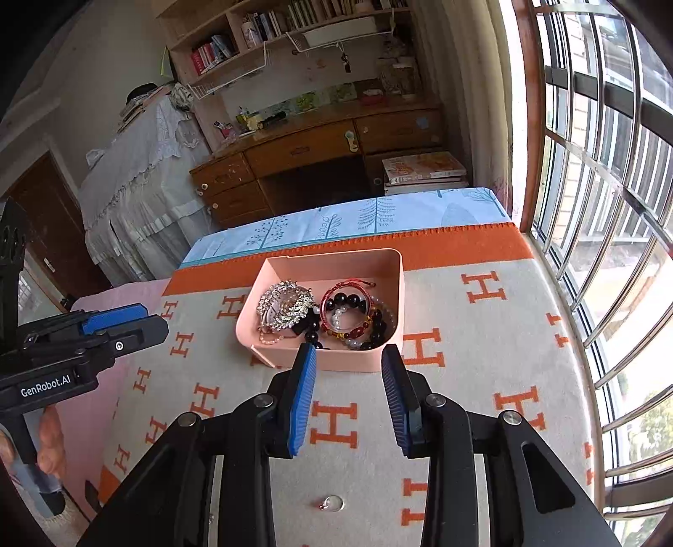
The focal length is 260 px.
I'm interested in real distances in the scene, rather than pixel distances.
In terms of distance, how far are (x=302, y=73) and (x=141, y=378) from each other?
157.4 cm

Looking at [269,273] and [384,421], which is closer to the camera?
[384,421]

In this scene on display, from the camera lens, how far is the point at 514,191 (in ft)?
1.637

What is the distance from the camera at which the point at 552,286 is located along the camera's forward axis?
620 mm

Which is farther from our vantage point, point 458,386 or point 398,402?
point 458,386

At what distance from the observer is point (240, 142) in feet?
3.504

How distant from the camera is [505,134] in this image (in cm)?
41.3

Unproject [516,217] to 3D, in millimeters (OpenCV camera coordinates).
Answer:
(461, -193, 570)

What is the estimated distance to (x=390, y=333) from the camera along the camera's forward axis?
0.845 ft

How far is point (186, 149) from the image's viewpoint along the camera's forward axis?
105.8cm

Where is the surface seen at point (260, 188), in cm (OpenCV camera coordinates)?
(-40.5, -47.1, 109.8)

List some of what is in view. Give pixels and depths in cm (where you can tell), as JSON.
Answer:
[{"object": "red string bracelet", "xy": [344, 305]}, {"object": "barred window", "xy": [610, 168]}, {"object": "pink box", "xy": [396, 285]}, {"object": "gold rhinestone hair comb", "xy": [287, 305], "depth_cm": 29.5}]

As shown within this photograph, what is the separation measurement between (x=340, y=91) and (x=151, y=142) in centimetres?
110.9

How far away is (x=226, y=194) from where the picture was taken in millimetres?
1123

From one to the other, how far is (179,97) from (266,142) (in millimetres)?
669

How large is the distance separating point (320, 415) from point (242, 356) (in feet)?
0.437

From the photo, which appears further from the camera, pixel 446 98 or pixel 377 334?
pixel 446 98

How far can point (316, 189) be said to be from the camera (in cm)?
128.2
